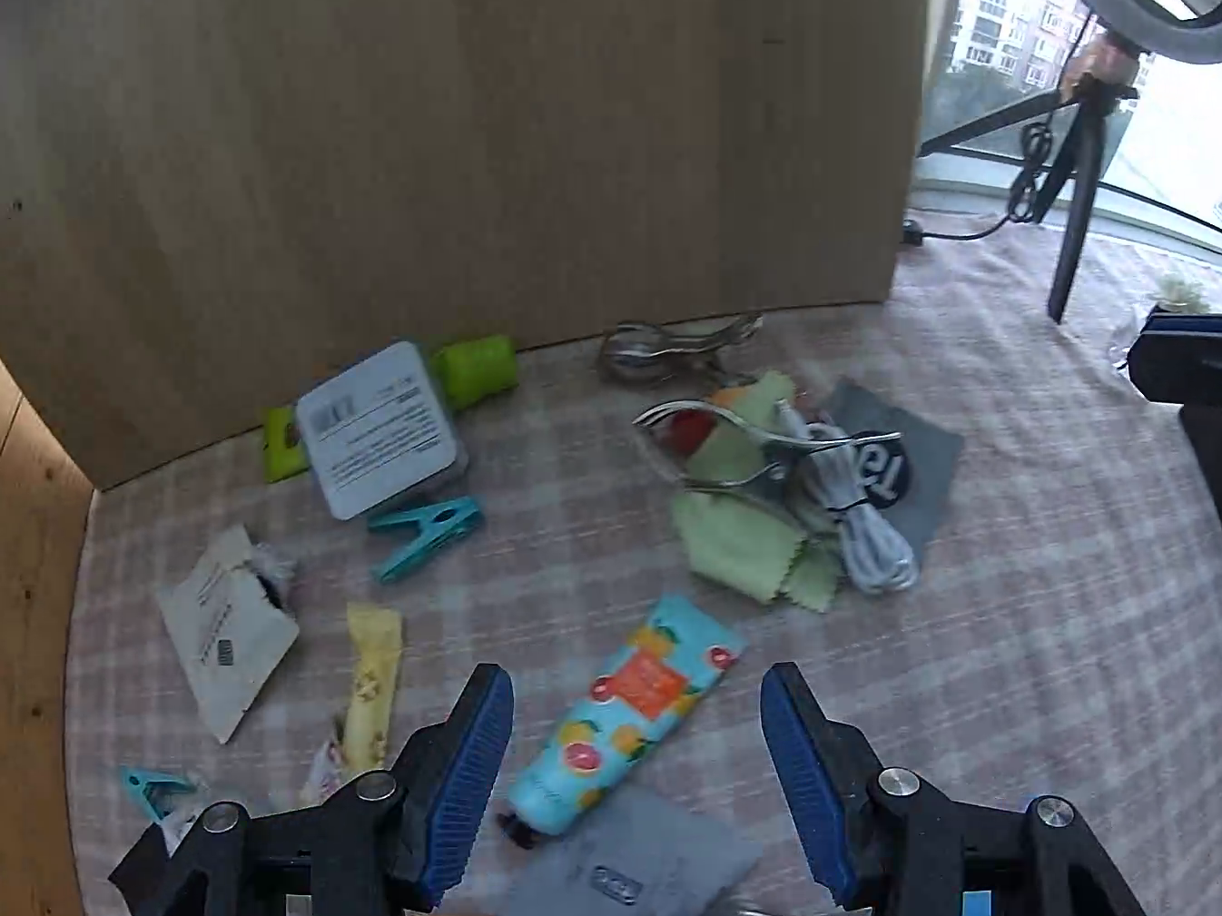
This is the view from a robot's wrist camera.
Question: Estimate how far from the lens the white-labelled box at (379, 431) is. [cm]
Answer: 22.0 centimeters

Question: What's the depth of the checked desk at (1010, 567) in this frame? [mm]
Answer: 220 millimeters

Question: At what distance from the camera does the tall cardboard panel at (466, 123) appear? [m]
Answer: 0.176 meters

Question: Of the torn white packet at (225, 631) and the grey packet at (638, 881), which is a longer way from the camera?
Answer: The torn white packet

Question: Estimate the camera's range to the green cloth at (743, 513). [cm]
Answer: 22.1 centimeters

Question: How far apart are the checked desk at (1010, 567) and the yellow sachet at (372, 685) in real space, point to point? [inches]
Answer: 11.3 inches

